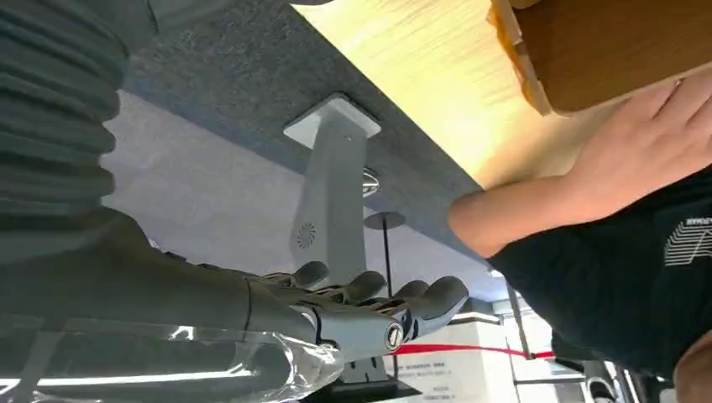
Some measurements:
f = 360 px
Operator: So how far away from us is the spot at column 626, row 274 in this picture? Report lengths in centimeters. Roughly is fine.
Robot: Roughly 57cm from the viewpoint.
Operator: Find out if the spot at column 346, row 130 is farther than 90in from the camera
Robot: nope
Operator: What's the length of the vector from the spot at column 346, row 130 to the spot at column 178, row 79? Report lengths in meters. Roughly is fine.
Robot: Straight line: 0.62m.
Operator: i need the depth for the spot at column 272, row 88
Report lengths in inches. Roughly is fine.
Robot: Somewhere near 52in.
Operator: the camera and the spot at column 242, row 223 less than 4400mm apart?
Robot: yep
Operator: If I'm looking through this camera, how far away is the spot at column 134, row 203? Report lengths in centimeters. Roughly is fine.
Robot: Somewhere near 204cm.
